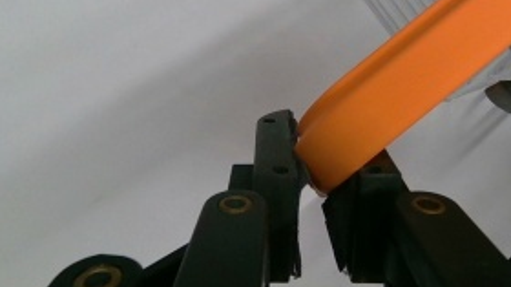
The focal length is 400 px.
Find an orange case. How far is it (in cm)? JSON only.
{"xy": [448, 44], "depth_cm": 8.4}
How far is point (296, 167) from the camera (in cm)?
9.1
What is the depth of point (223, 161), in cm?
23.9
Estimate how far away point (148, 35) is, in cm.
23.8
